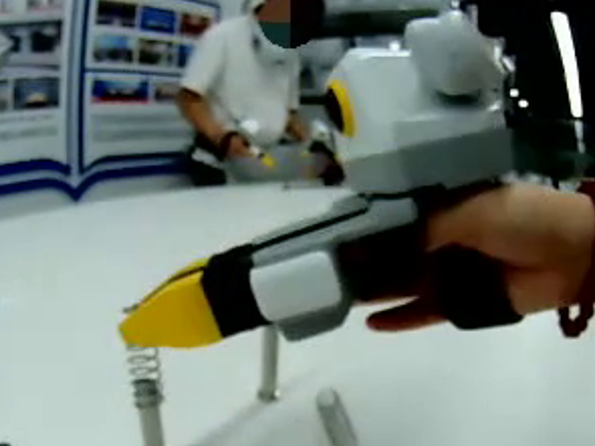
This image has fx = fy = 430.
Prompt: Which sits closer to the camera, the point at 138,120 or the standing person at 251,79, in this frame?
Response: The standing person at 251,79

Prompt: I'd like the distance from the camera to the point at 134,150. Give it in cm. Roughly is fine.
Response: Roughly 240 centimeters

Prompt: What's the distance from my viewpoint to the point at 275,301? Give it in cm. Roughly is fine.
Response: Roughly 15 centimeters

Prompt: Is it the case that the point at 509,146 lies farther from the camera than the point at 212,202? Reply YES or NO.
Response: NO

